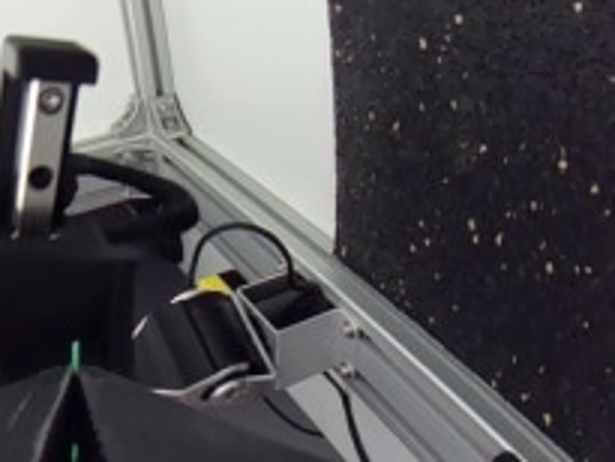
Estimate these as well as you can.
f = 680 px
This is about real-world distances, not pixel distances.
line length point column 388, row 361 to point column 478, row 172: 16.0 centimeters
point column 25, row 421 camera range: 7.0 centimeters
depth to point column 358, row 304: 50.1 centimeters
